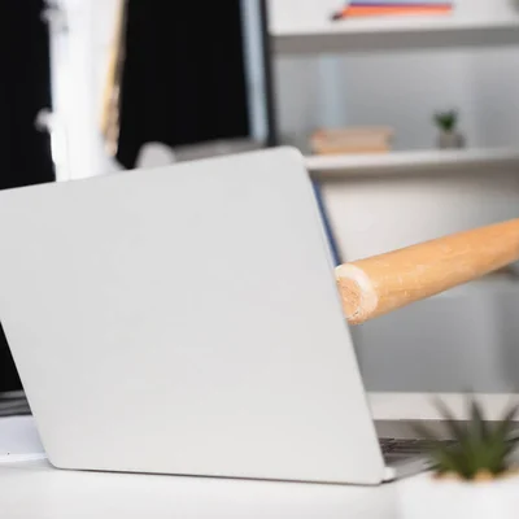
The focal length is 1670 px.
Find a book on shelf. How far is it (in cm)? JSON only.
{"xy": [352, 140], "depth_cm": 486.9}
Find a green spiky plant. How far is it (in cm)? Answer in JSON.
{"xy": [474, 445], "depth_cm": 151.8}
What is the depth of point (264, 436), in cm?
185.0
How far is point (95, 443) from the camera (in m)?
2.005
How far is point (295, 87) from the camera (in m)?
5.208
